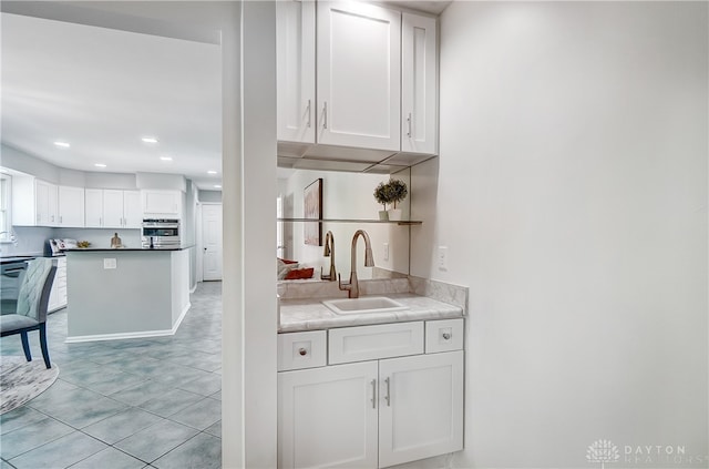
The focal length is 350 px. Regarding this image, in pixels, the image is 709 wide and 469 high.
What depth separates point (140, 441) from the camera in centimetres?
212

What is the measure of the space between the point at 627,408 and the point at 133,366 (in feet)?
12.5

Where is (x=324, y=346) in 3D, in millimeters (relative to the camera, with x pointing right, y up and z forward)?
(-136, -500, 1546)

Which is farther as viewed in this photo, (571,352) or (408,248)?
(408,248)

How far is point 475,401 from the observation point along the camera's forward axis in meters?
1.71

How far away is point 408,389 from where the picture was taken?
1.68 m

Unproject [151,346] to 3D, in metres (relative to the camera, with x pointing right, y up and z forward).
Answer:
(-2.31, -1.27, 3.93)

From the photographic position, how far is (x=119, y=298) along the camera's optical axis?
4.24m

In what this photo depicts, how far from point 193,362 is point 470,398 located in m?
2.80

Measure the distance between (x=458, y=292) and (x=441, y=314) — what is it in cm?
17

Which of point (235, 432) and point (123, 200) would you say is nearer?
point (235, 432)

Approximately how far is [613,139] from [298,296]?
65.7 inches

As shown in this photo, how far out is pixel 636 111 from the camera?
1.04 metres

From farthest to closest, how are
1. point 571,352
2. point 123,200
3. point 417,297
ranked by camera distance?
point 123,200
point 417,297
point 571,352

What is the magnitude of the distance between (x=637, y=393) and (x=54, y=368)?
14.3 ft

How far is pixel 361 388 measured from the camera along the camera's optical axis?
1.60 metres

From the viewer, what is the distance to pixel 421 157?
210 cm

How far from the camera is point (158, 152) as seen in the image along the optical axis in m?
5.12

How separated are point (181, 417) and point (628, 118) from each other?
2.93m

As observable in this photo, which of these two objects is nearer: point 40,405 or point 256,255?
point 256,255

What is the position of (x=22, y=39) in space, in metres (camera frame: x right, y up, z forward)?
(-2.15, 1.26, 2.24)

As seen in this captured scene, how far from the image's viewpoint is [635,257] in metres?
1.04

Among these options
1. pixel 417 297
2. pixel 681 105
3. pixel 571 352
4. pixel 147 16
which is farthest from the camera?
pixel 417 297
